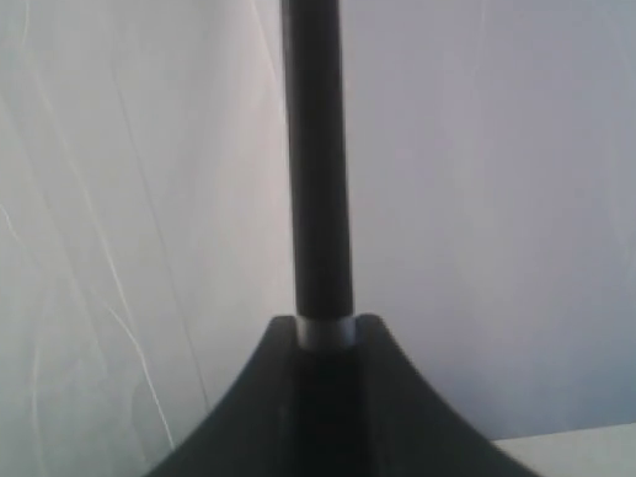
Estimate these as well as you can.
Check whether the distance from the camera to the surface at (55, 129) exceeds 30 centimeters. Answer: Yep.
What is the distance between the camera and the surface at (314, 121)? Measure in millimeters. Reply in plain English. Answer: The range from the camera to the surface at (314, 121) is 92 millimeters.
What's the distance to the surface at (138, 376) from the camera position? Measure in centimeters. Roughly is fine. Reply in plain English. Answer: In this image, the depth of the surface at (138, 376) is roughly 64 centimeters.
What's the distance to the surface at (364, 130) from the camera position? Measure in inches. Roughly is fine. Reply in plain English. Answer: Measured from the camera, the surface at (364, 130) is 20 inches away.
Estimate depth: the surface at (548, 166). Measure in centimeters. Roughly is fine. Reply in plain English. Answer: The surface at (548, 166) sits 50 centimeters from the camera.
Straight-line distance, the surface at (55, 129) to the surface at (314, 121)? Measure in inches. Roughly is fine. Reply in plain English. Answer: Straight-line distance, the surface at (55, 129) to the surface at (314, 121): 22 inches.
